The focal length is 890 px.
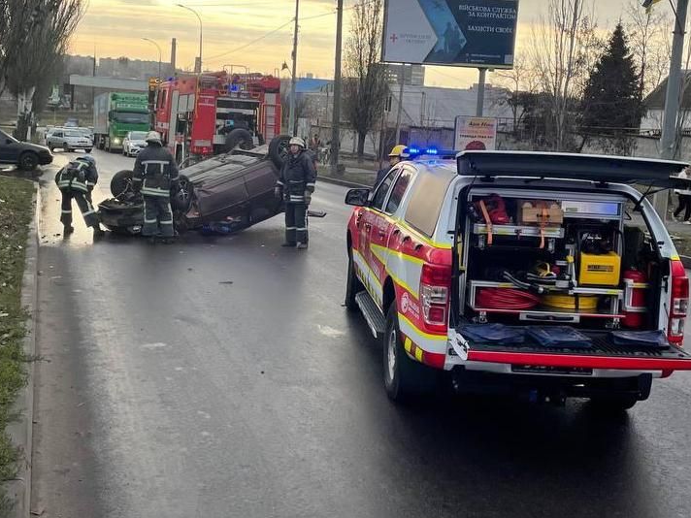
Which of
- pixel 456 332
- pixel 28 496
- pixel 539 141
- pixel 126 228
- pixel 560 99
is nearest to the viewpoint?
pixel 28 496

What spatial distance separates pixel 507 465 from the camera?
5330 mm

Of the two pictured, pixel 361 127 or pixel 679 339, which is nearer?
pixel 679 339

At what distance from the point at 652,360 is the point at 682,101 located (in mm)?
26425

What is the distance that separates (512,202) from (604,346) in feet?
4.35

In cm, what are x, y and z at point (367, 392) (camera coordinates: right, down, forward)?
(17, 100, 672)

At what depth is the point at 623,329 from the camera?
601 cm

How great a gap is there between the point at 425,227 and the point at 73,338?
12.3 feet

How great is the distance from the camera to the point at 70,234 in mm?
14946

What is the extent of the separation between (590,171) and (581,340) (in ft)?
3.62

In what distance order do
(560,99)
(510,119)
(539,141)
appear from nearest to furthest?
(560,99) → (539,141) → (510,119)

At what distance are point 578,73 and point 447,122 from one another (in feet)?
159

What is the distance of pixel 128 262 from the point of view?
40.8ft

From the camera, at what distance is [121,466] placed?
5223 millimetres

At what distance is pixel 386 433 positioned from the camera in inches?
230

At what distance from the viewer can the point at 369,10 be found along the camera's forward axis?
134 feet

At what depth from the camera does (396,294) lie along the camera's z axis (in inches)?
254

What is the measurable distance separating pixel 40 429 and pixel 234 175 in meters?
10.2

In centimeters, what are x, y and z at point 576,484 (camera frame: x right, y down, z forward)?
(133, 130, 504)

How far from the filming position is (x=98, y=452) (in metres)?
5.43

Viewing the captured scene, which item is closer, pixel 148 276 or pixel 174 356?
pixel 174 356

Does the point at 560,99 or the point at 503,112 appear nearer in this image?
the point at 560,99

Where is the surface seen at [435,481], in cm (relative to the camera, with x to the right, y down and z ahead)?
(51, 127, 505)
